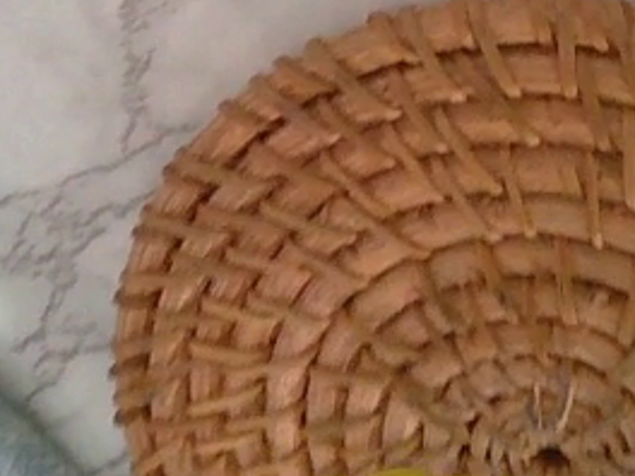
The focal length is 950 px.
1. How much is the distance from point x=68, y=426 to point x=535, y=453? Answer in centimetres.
~6.5 cm
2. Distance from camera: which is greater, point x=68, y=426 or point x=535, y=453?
point x=68, y=426
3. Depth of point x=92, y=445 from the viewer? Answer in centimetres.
~13.7 cm
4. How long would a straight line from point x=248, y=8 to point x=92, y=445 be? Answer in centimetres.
~6.8 cm
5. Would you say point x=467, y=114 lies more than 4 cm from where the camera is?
yes
